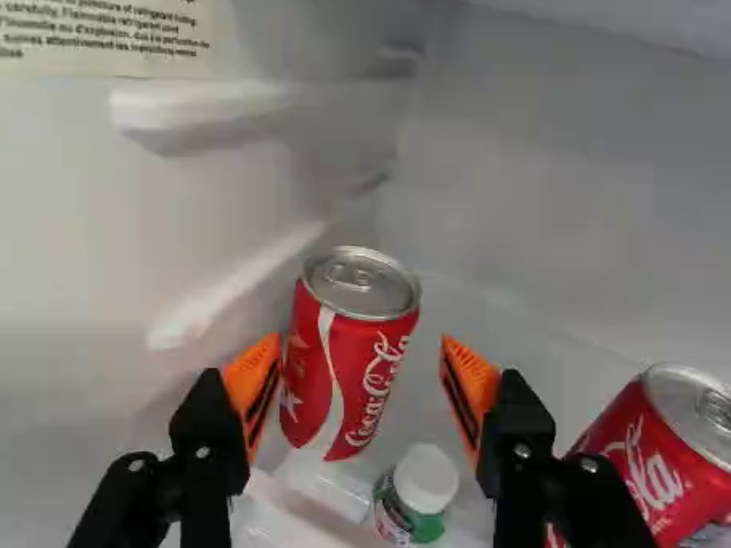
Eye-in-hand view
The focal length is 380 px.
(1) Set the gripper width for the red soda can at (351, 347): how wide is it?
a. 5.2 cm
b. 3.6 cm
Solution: a. 5.2 cm
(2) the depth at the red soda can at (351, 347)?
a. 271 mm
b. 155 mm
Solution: b. 155 mm
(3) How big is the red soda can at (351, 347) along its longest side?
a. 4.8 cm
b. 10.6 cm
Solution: b. 10.6 cm
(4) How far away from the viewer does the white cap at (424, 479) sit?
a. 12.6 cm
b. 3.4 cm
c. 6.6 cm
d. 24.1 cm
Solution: d. 24.1 cm
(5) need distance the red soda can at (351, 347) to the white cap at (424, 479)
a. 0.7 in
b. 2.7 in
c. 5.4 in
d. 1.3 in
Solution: c. 5.4 in
